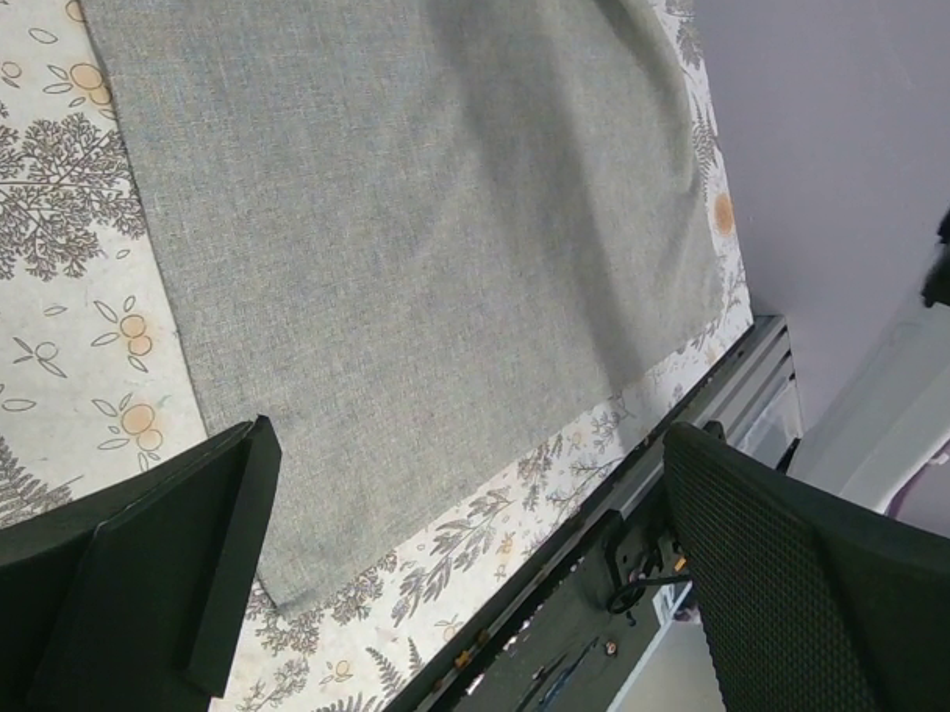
fingers to the cloth @ (405, 122) how far
Answer in inches. Return JSON.

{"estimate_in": 10.2}

